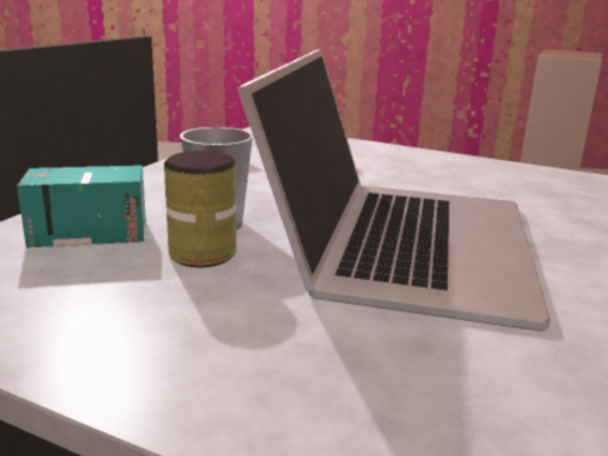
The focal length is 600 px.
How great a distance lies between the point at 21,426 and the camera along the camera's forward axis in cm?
44.8

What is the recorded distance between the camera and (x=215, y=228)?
623 mm

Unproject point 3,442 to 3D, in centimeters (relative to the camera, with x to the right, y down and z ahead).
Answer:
(-57.4, 41.0, 116.6)

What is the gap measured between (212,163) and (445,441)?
34.9cm

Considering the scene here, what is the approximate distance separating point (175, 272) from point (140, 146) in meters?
0.800

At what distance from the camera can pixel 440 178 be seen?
960 millimetres

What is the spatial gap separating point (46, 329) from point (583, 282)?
0.529 metres

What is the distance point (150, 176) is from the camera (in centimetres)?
91.6

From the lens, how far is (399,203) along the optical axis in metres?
0.807

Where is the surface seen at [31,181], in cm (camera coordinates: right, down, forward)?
(-29.5, -5.0, 65.3)

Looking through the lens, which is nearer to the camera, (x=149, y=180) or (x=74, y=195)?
(x=74, y=195)

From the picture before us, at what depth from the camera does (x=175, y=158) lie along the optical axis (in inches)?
24.69

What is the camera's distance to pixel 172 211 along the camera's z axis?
622 mm

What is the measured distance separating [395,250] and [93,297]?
318 mm

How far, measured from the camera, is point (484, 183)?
0.943m

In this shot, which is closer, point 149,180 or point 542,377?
point 542,377

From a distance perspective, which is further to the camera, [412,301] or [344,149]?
[344,149]
